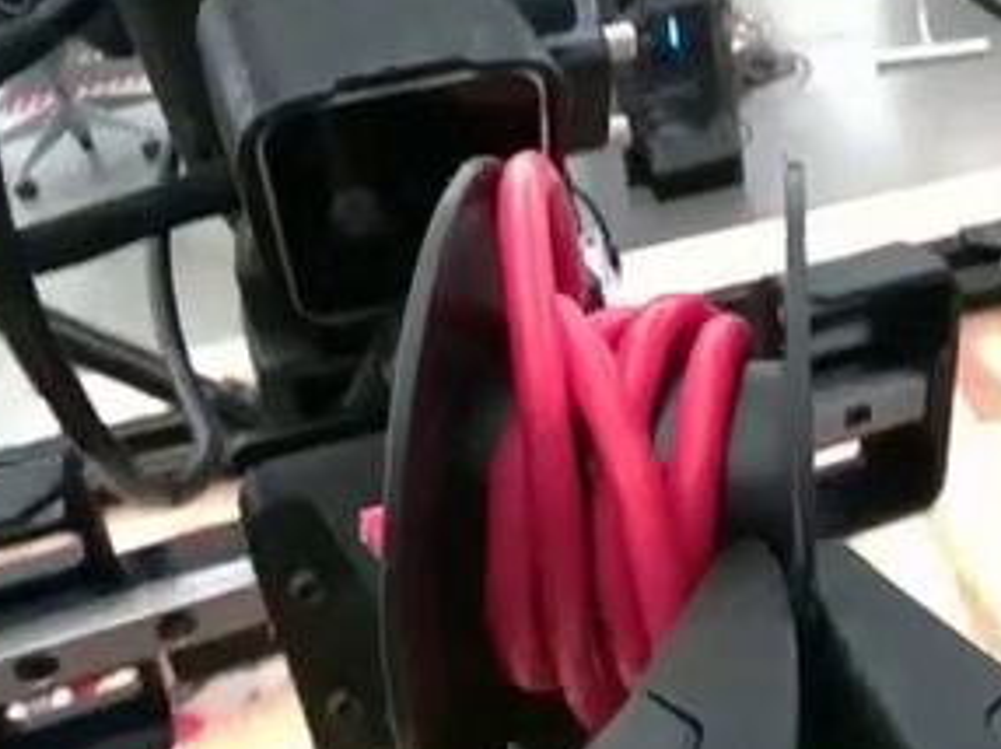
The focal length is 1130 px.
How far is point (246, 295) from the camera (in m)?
0.18
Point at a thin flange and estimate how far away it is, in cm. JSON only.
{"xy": [789, 505], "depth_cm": 10.3}
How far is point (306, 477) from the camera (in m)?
0.16
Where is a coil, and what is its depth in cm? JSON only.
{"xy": [603, 474], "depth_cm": 10.4}
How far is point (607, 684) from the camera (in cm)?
10.8
